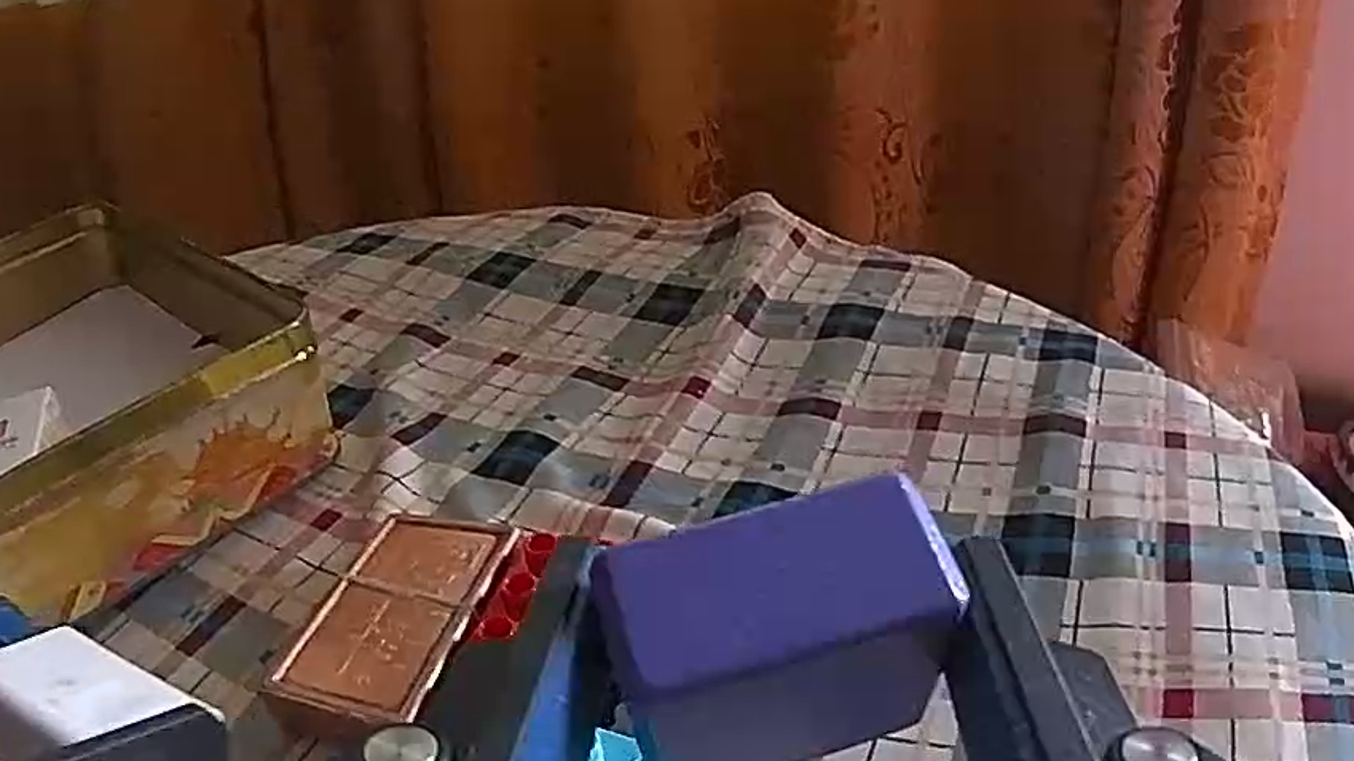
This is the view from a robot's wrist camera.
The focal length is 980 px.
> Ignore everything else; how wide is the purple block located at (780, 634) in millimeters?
Probably around 37 mm.
